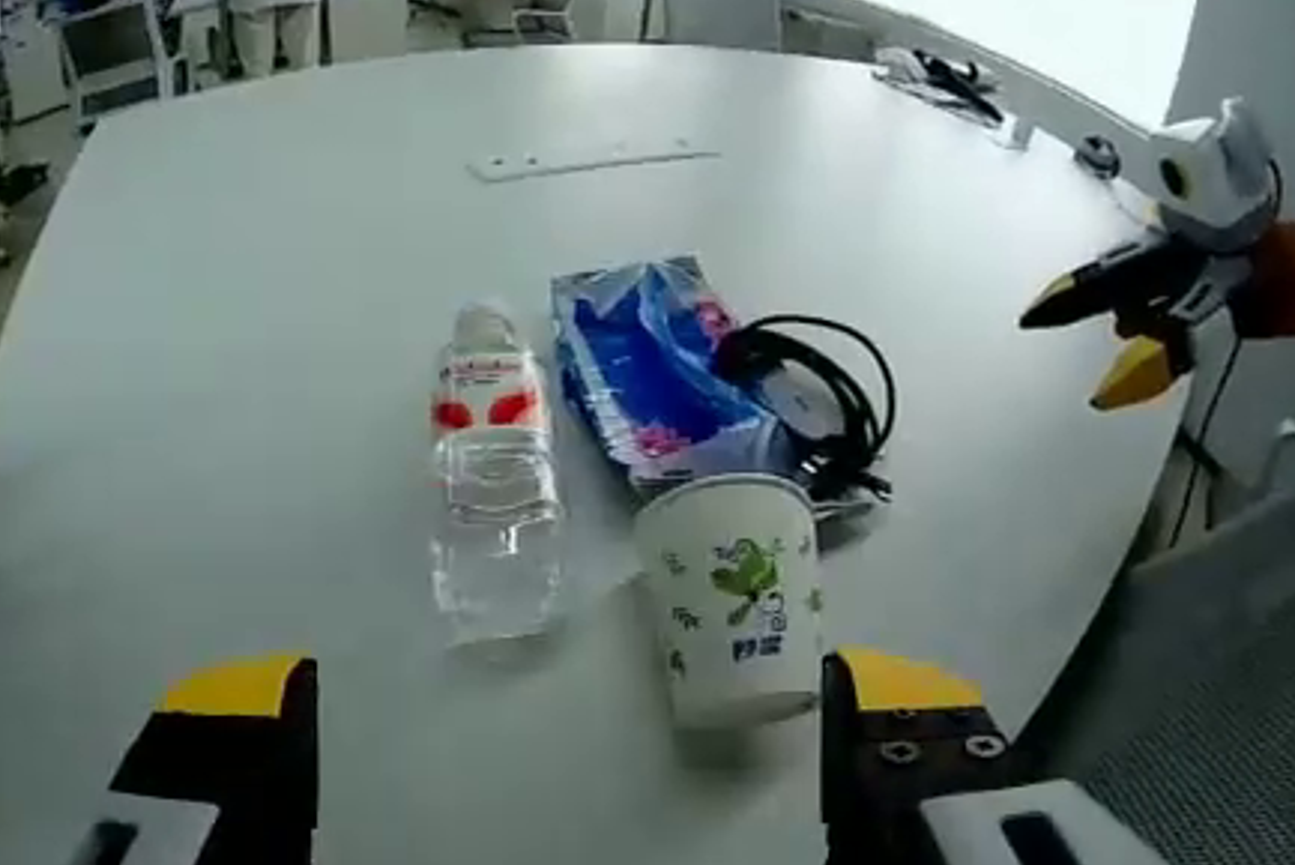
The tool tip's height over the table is 11.2 centimetres.
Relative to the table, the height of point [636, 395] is 2.5 centimetres.
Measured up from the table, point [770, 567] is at 5.7 centimetres.
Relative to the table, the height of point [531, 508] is 4.9 centimetres.
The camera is 23.2 centimetres above the table.
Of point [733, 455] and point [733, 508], point [733, 455] is lower.
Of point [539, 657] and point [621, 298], point [539, 657] is lower.
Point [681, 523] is 5.5 centimetres above the table.
